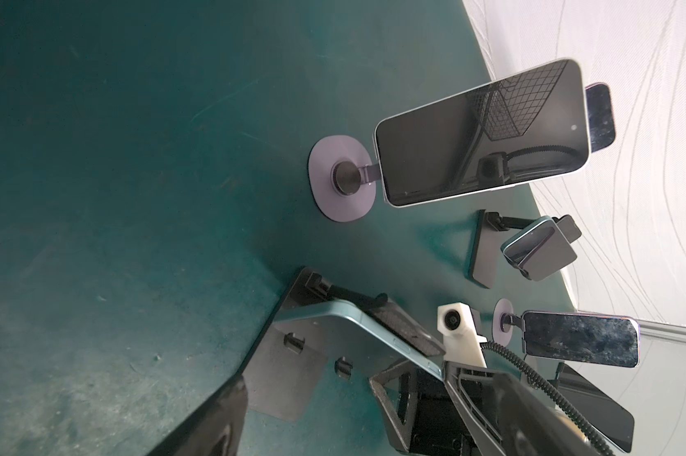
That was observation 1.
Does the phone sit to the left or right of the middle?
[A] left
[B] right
B
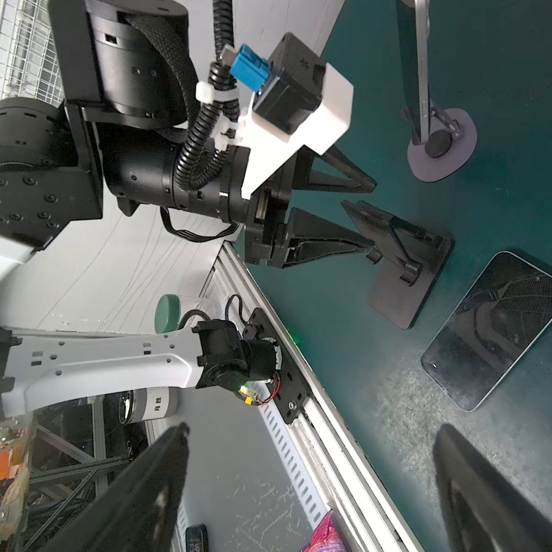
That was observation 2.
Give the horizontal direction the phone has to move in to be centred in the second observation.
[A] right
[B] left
B
